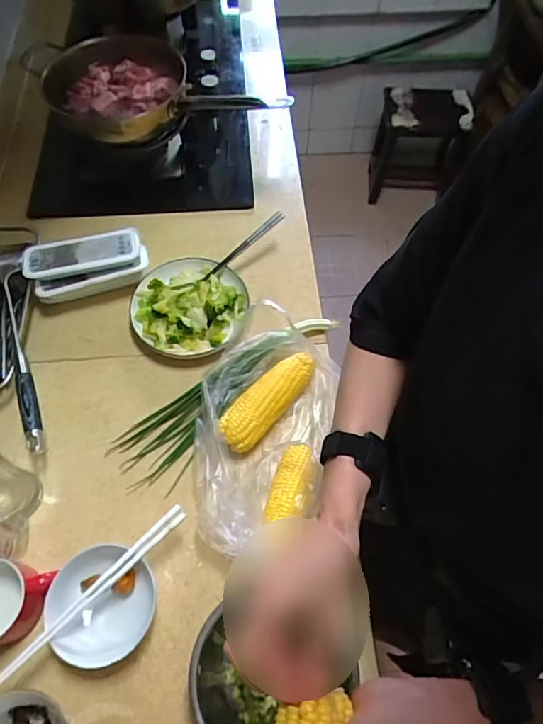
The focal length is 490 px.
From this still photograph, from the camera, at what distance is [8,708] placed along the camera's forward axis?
0.501 m

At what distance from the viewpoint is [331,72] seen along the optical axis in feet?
5.734

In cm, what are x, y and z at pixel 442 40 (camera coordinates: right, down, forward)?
(63.5, -119.3, 180.1)

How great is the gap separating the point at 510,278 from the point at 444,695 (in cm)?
29.9

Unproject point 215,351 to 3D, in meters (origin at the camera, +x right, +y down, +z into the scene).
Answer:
(-0.084, -0.015, 0.730)

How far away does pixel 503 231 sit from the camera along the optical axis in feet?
0.958

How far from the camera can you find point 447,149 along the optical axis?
5.626ft

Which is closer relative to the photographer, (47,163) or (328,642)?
(328,642)

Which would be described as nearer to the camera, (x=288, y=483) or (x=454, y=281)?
(x=454, y=281)

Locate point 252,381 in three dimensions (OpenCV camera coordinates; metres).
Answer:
(-0.027, 0.028, 0.698)

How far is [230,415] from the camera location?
65.1 cm

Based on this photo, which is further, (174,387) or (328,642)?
(174,387)

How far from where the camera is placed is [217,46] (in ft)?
3.472

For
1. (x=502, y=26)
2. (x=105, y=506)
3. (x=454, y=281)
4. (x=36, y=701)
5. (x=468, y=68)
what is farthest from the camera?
(x=468, y=68)

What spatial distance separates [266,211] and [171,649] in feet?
2.223

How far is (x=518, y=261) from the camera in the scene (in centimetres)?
28.8

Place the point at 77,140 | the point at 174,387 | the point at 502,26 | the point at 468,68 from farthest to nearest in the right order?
the point at 468,68 → the point at 502,26 → the point at 77,140 → the point at 174,387

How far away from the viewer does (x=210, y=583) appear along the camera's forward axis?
61.1 centimetres

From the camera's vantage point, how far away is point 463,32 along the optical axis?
5.715 ft

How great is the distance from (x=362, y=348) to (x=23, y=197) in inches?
36.63

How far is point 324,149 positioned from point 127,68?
133.5 centimetres

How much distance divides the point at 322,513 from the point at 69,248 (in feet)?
1.903

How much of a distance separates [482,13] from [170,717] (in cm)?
207.2
